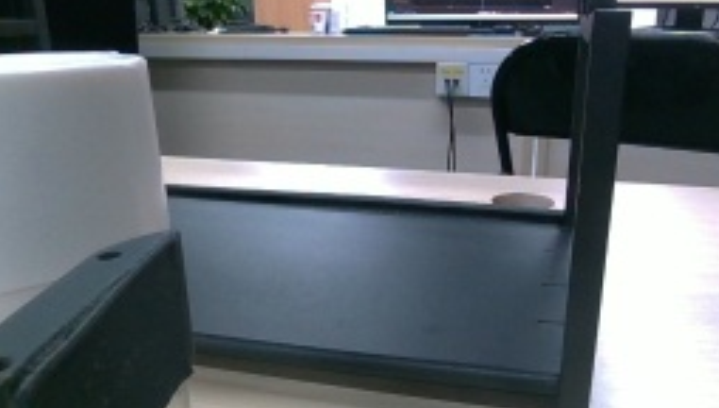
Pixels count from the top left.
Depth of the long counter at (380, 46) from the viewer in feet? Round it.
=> 5 ft
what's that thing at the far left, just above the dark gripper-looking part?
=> It's a plain white rounded object, possibly a roll of paper.
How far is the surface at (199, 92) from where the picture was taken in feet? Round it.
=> 6 ft
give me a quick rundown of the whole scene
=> It's an office or lab space with a black flat panel and a dark upright post on a light wood-look desk. A white rounded object and a dark part are close up on the left. Behind the desk there's a black chair, wall sockets with a plug in, and another desk with a monitor and a plant.
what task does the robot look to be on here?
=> Unclear, no object is being handled
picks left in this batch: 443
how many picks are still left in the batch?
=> 443 picks
